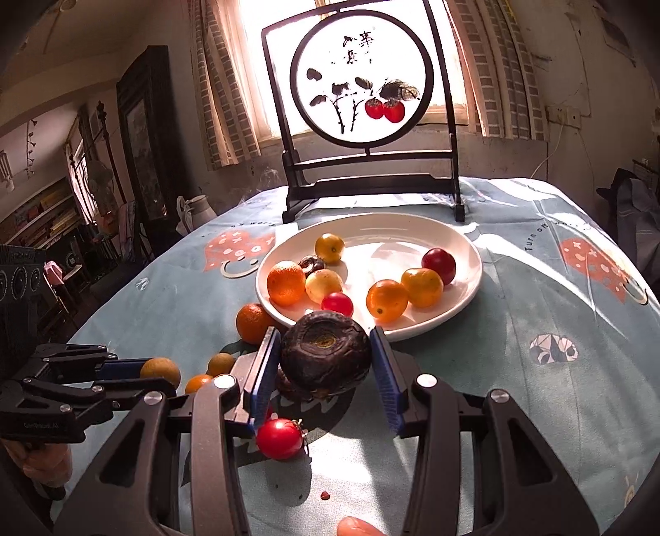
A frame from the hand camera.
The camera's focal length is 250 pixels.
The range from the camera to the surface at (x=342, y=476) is 12.4 cm.
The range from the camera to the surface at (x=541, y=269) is 22.0 cm.
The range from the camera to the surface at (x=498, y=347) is 17.3 cm.
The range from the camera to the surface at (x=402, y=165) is 100.2 cm.
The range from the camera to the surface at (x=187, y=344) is 25.7 cm.
